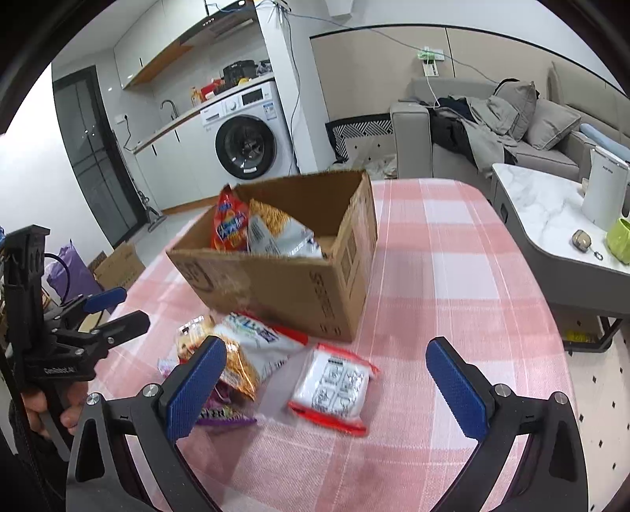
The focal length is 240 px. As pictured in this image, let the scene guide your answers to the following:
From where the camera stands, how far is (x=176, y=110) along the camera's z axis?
7.180 feet

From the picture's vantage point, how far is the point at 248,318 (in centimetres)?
25.1

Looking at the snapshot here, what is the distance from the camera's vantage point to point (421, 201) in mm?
457

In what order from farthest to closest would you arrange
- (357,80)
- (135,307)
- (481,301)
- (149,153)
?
(149,153) → (357,80) → (135,307) → (481,301)

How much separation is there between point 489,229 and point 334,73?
2464 millimetres

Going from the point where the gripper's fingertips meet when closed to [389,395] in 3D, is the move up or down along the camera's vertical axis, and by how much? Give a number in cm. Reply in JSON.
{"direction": "down", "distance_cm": 7.9}

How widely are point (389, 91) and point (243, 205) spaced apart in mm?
2425

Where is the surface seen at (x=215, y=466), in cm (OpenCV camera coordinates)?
(-11.2, 19.5, 16.6)

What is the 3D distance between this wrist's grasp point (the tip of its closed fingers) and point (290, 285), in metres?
0.091

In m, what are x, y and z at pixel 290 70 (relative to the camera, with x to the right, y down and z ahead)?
(-0.291, -1.629, 1.423)

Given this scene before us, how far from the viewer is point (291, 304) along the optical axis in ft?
0.766

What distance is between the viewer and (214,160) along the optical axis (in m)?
2.077

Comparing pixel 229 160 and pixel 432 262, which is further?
pixel 229 160

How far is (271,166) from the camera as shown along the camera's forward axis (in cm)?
201.7

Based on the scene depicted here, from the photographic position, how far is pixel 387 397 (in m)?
0.202

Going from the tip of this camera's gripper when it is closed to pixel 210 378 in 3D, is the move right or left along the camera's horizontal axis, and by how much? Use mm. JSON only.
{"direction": "left", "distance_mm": 51}

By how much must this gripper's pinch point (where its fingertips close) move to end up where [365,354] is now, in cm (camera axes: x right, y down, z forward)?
(4.0, 4.8, 11.3)

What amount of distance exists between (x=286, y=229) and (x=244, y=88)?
213.8cm

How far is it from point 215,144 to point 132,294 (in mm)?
1961

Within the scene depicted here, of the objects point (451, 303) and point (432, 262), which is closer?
point (451, 303)

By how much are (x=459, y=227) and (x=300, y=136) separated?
6.240 ft

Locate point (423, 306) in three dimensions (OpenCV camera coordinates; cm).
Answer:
(11.5, 4.0, 27.1)

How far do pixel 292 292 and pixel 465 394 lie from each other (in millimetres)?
172

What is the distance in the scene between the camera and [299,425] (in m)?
0.195

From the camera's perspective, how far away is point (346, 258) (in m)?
0.203

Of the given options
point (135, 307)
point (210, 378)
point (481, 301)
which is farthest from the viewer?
point (135, 307)

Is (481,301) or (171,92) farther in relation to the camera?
(171,92)
